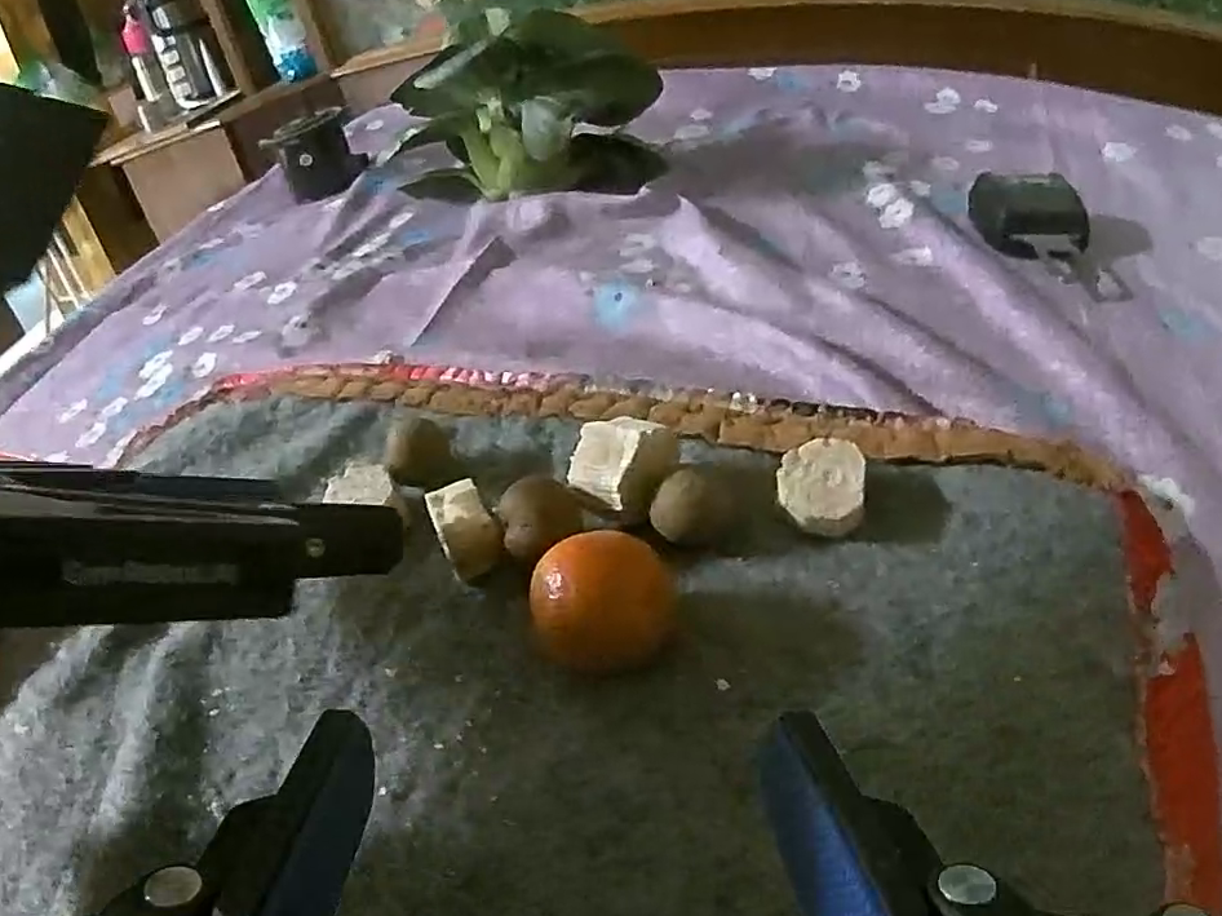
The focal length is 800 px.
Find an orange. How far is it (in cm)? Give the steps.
Location: (601, 601)
Edges: (530, 612), (677, 591)
Span in the image = √((677 - 530)² + (612 - 591)²) = 148 px
True span ≈ 3.4 cm
Distance from the camera = focal length · true span / span in the image = 800 · 3.4 / 148 = 18.4 cm
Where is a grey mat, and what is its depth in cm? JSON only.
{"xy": [807, 682], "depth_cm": 17.7}
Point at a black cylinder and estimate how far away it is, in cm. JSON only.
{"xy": [317, 153], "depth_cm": 55.2}
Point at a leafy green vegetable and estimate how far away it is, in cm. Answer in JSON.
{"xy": [523, 107], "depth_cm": 38.0}
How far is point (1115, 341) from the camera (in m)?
0.239
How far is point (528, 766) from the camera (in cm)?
18.0
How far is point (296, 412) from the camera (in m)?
0.310
